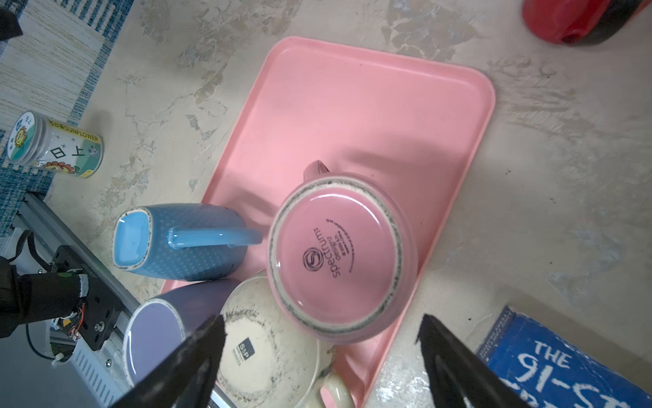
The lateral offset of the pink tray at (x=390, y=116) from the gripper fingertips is 7.6 centimeters right.
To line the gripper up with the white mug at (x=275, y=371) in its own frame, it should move 2.9 centimeters left and 7.1 centimeters down.
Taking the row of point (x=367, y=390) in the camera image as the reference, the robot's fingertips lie above it.
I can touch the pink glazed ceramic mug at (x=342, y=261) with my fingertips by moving 1.2 centimeters right, 0.7 centimeters up and 3.3 centimeters forward.
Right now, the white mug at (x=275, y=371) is 8.0 centimeters from the gripper tips.
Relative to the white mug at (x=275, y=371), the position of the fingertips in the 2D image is higher.
